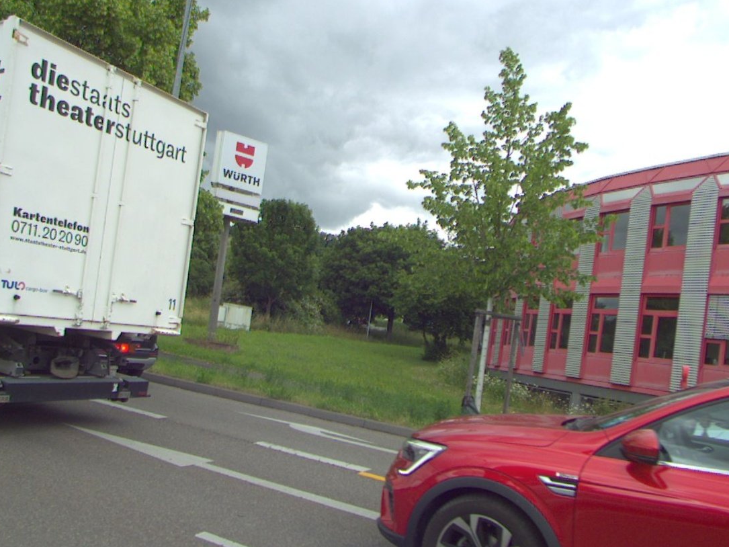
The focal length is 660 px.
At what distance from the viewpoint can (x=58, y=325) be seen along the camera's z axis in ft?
20.5

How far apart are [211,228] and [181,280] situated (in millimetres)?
11711

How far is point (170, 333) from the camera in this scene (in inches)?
297

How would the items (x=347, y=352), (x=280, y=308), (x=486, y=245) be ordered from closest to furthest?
(x=486, y=245) → (x=347, y=352) → (x=280, y=308)

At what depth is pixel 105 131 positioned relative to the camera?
6597mm

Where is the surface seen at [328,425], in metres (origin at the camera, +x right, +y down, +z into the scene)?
(-0.57, 2.24, 10.03)

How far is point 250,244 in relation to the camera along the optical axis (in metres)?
47.0

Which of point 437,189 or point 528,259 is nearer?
point 528,259

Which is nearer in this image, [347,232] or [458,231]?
[458,231]

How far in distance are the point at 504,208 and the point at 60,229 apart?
287 inches

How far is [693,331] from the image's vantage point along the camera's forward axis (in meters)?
20.5

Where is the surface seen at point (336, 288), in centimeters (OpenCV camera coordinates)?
(-256, 132, 5806)

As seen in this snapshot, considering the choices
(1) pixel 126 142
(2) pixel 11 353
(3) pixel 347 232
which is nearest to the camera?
(2) pixel 11 353

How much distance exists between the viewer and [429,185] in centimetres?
1200

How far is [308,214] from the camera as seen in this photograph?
165 ft

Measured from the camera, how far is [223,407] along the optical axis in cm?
1025

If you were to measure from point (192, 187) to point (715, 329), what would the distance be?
56.9 ft

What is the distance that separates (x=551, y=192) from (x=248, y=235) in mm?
37121

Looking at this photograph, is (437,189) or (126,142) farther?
(437,189)

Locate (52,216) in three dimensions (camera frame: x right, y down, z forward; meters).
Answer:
(-2.98, -0.53, 6.13)

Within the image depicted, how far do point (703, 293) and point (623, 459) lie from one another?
19.1 metres

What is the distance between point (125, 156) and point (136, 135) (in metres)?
0.27

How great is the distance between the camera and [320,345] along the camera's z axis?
41232 millimetres
